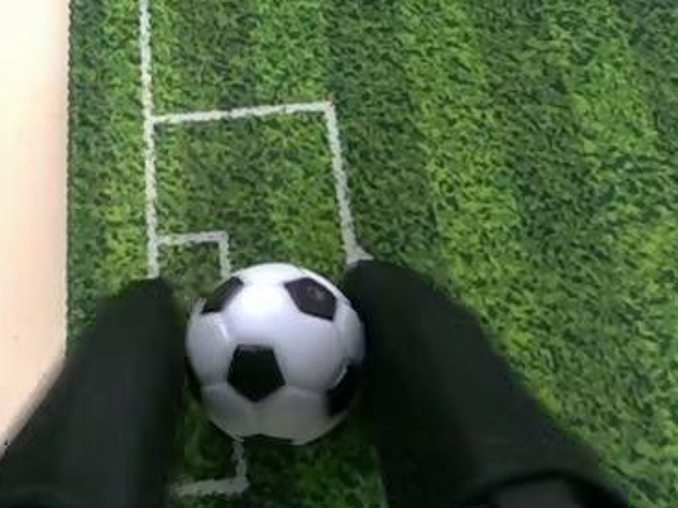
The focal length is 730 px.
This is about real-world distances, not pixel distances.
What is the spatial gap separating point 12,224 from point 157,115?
0.029 m

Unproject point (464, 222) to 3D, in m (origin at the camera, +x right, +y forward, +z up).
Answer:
(0.019, 0.114, 0.005)

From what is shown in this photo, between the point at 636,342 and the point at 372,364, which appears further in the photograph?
the point at 636,342

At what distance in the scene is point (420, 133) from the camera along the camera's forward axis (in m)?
0.119

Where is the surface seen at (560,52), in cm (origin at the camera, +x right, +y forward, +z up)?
(3.6, 12.5, 3.3)

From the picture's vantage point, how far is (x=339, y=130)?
0.387 feet

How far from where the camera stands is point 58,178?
11.2cm

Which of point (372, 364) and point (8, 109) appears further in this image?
point (8, 109)

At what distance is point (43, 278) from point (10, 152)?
0.023m

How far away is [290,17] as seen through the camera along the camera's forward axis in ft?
0.406

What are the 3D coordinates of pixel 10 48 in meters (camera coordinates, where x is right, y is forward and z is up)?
(-0.057, 0.119, 0.036)

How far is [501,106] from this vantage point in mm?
121

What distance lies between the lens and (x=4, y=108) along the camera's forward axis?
115mm

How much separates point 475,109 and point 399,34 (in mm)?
18

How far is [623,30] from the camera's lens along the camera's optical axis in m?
0.127

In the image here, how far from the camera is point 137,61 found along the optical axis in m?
0.119

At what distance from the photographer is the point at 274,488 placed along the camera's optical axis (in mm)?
97

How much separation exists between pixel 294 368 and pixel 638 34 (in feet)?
0.282

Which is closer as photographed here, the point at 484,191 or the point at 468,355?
the point at 468,355
